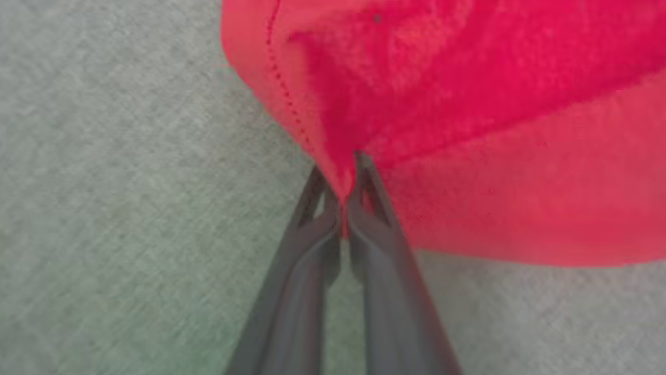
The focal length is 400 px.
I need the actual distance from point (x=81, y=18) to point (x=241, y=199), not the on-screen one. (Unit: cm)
About 7 cm
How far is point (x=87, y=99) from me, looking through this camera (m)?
About 0.11 m
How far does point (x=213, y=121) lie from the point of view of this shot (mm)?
About 110 mm
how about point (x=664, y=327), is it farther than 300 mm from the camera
No
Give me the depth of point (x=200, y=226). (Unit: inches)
About 4 in
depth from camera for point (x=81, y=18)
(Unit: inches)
About 4 in
